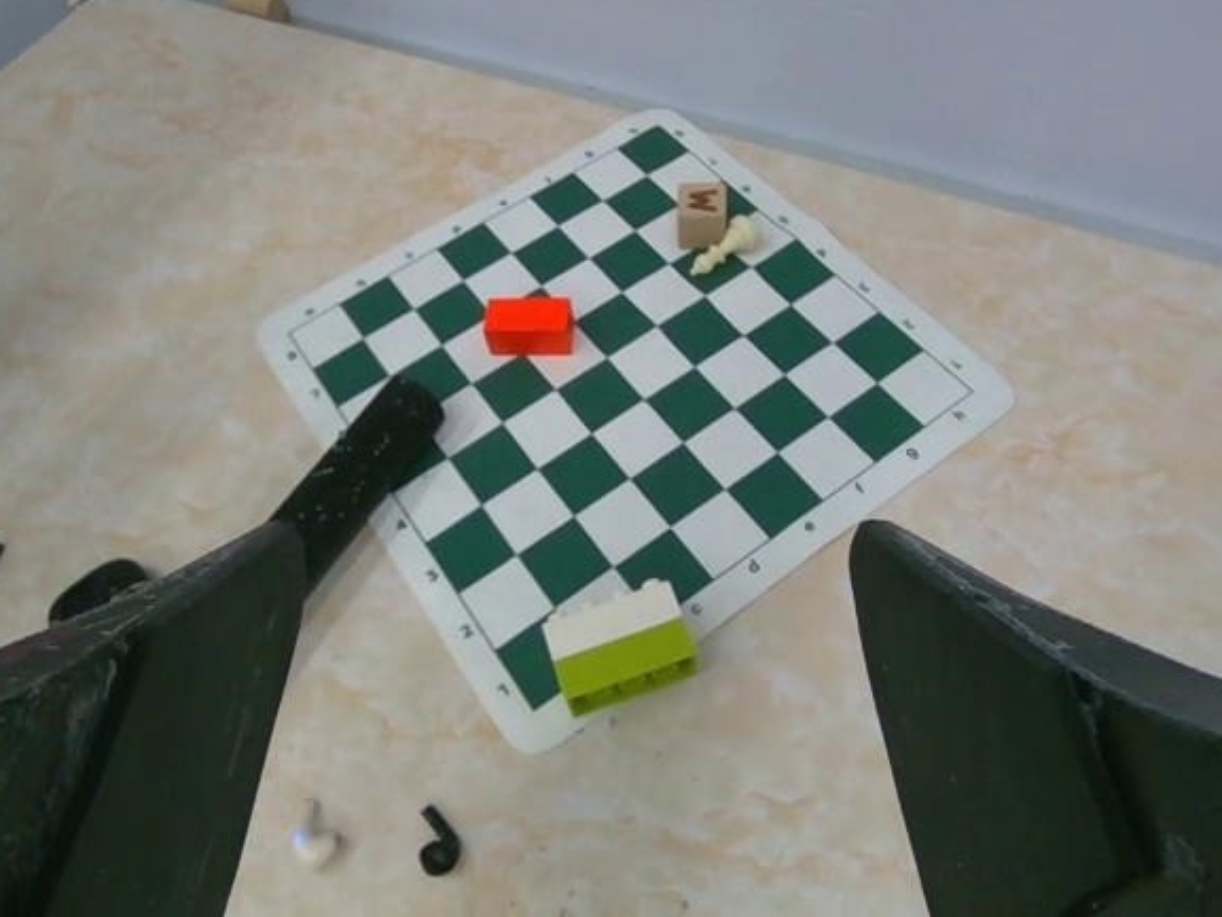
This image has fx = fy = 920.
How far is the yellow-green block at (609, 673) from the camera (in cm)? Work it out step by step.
Physical span ~ 6.5 cm
Endpoints: (561, 690), (695, 644)
Span in the image = sqrt((695 - 561)**2 + (690 - 644)**2) = 142 px
Distance from the camera = focal length * physical span / span in the image = 920 * 6.5 / 142 = 42.1 cm
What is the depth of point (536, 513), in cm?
50.0
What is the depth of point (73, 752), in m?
0.08
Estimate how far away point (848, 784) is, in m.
0.41
